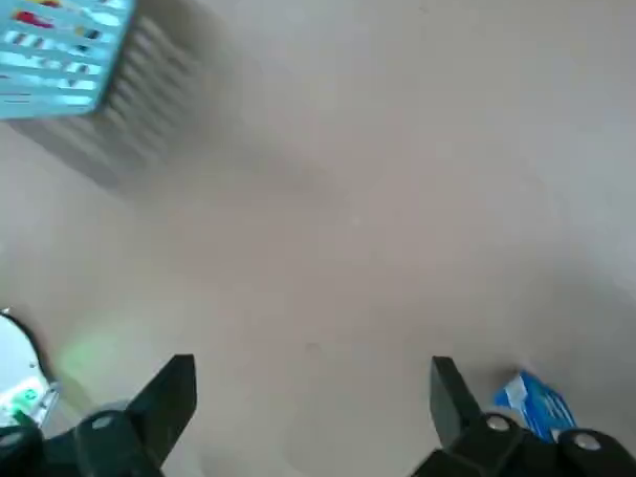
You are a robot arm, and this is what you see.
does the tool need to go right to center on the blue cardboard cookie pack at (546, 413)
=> yes
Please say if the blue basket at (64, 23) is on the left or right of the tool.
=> left
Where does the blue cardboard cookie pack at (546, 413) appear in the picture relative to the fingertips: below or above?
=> below
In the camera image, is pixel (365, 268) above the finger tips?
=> yes
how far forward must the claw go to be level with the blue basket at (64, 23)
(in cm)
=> 23.6
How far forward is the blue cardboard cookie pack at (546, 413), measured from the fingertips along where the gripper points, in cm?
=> 23.5
